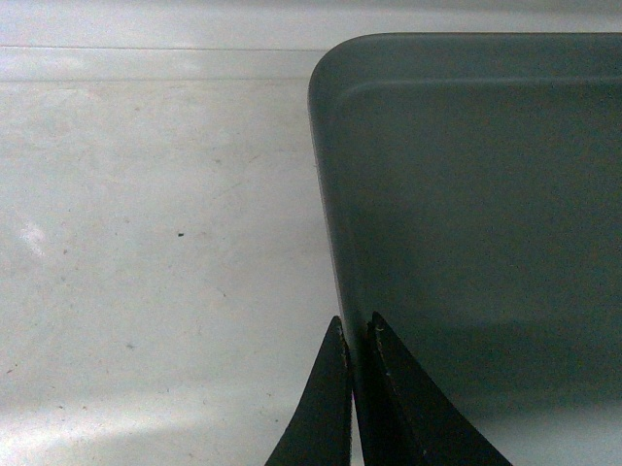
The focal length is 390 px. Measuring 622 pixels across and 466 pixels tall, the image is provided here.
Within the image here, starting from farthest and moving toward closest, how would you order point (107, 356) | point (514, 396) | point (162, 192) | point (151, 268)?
point (162, 192) > point (151, 268) > point (107, 356) > point (514, 396)

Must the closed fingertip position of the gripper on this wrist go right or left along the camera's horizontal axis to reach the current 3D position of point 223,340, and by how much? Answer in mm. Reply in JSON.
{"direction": "left", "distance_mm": 47}

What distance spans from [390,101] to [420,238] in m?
0.06

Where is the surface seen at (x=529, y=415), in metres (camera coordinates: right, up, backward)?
(0.053, -0.044, -0.098)

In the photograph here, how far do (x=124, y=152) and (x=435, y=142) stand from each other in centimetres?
16.6

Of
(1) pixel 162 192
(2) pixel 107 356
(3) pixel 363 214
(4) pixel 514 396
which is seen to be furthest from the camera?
(1) pixel 162 192

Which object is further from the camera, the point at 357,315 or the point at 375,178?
the point at 375,178

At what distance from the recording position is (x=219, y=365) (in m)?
0.15

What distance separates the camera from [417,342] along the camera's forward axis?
3.96 inches

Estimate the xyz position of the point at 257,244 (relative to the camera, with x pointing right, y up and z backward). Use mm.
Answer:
(-29, -2, -185)

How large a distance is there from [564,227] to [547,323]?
0.04 m

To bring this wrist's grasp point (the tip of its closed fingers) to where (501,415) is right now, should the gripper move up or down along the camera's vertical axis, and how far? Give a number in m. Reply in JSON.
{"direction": "down", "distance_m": 0.021}

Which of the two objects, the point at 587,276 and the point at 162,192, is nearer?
the point at 587,276

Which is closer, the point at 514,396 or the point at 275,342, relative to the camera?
the point at 514,396

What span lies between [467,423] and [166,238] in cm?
15.7

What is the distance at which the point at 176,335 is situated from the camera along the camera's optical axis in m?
0.16

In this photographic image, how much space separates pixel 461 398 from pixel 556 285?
46 mm

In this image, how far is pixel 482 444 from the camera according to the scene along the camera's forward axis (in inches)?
2.41

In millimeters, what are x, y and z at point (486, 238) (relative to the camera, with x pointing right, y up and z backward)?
(52, 1, -121)

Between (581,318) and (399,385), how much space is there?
0.221ft

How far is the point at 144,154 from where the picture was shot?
21.6 centimetres

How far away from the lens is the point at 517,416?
9.7 cm

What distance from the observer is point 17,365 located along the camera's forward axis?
0.488 ft

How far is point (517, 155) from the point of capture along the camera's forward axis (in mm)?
144

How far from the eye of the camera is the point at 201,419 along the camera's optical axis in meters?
0.14

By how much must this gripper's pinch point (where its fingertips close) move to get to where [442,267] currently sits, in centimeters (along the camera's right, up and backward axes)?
(2.8, 1.5, -1.5)

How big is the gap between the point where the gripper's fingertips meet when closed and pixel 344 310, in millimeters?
5
